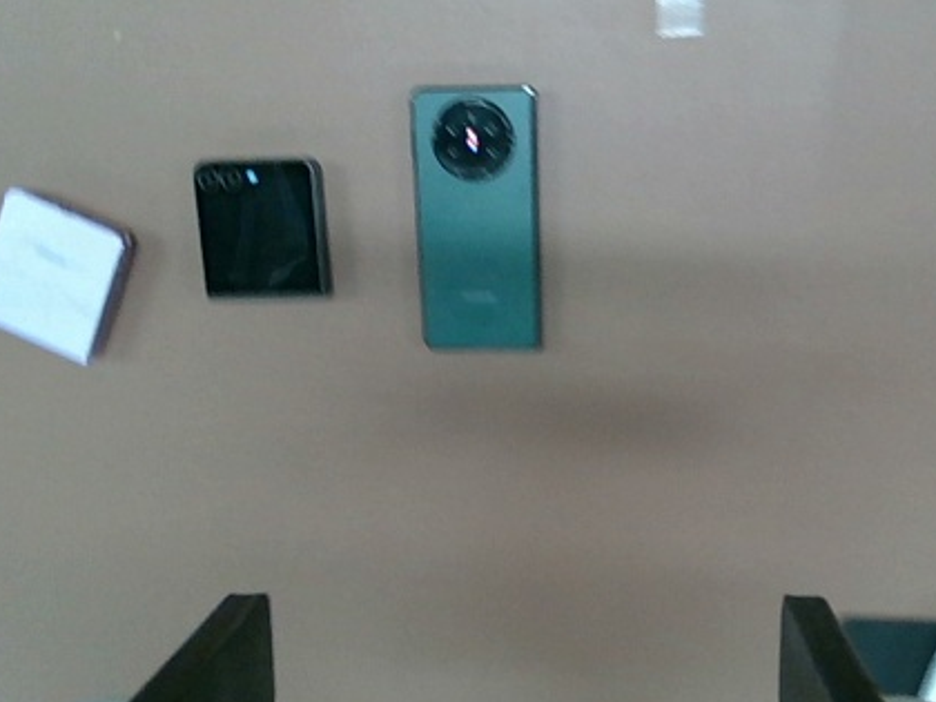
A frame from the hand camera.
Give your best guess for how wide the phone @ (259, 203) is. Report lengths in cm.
7.6 cm.

